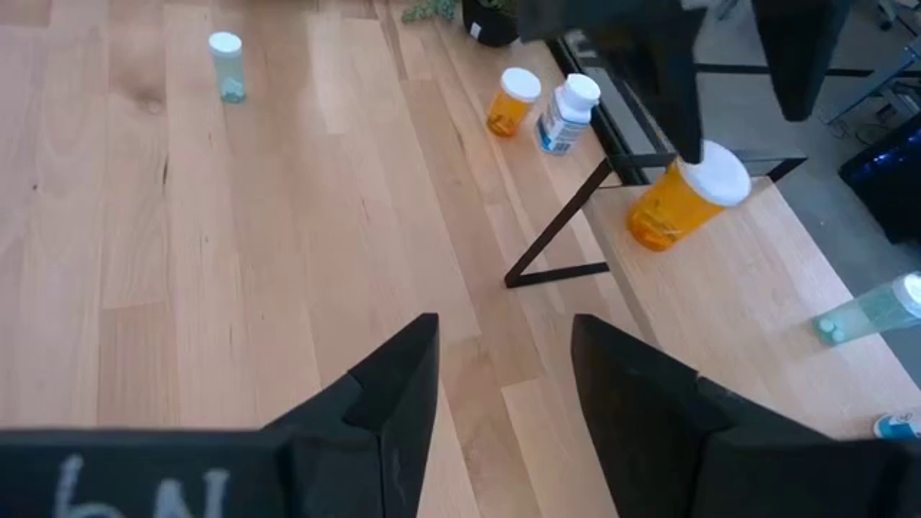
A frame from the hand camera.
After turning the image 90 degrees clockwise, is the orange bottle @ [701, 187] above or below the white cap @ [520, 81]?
below
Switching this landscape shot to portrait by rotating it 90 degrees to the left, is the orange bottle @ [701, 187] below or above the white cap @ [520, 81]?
above
